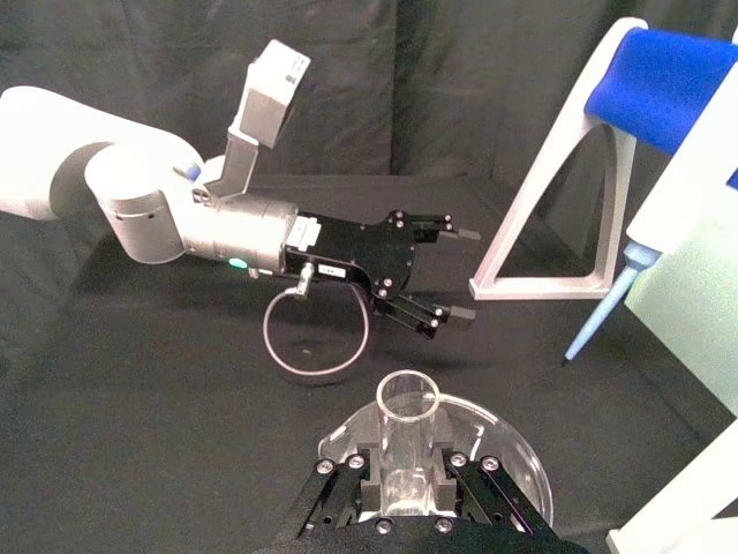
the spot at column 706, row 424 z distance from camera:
38 cm
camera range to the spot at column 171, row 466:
31 cm
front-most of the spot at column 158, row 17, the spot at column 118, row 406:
the spot at column 118, row 406
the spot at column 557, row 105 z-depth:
73 cm
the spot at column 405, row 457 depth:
14 cm
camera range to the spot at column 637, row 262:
28 cm
